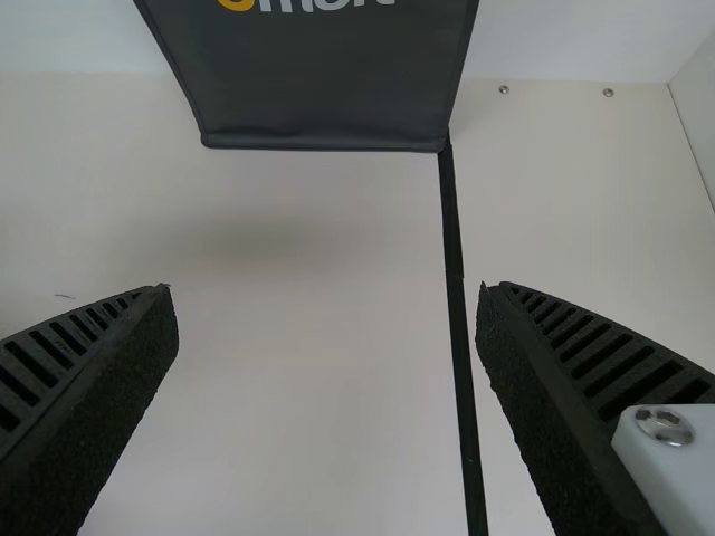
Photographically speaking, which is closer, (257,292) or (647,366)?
(647,366)

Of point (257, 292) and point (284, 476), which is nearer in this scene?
point (284, 476)

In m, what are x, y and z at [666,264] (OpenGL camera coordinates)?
(0.337, 0.004, -0.476)

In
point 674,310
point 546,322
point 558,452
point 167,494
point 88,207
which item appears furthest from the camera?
point 88,207

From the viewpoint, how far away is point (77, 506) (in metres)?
0.070

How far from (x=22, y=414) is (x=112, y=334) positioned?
0.074 ft

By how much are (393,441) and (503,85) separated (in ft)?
1.533

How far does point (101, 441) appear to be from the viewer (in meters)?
0.077

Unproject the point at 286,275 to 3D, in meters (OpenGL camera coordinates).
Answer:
(-0.076, -0.008, -0.468)

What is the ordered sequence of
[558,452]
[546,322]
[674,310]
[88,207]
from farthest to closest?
[88,207] > [674,310] > [546,322] > [558,452]

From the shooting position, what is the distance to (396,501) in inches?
15.04

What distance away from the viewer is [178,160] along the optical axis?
0.527m

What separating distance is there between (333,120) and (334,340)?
0.803 ft

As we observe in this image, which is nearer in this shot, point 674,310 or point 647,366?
point 647,366

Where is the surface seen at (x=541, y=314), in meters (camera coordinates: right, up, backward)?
(0.041, -0.010, -0.097)

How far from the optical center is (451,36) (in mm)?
401

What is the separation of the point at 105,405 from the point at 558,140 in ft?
1.902

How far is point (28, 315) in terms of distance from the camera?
1.473ft

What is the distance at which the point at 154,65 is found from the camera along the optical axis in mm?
572

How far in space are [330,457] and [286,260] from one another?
0.665 feet

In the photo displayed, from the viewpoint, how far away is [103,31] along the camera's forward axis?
52.7 cm

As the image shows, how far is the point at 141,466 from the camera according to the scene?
39.2cm

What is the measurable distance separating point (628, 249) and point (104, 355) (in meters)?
0.531
